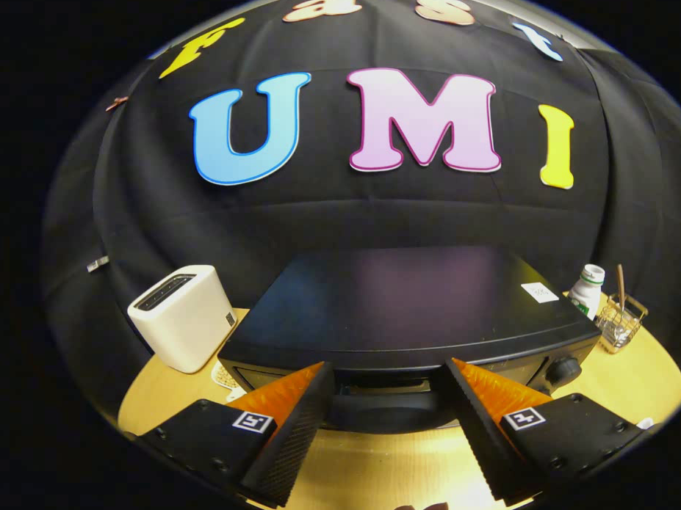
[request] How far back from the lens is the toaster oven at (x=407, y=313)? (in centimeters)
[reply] 18.5 centimeters
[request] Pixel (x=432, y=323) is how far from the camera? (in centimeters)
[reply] 16.7 centimeters
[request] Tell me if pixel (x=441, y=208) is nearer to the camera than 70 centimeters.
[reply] Yes
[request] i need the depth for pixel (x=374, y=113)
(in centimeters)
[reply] 45.9 centimeters
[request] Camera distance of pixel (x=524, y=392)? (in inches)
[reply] 2.7 inches
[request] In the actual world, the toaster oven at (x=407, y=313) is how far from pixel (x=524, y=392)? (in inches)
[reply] 4.8 inches
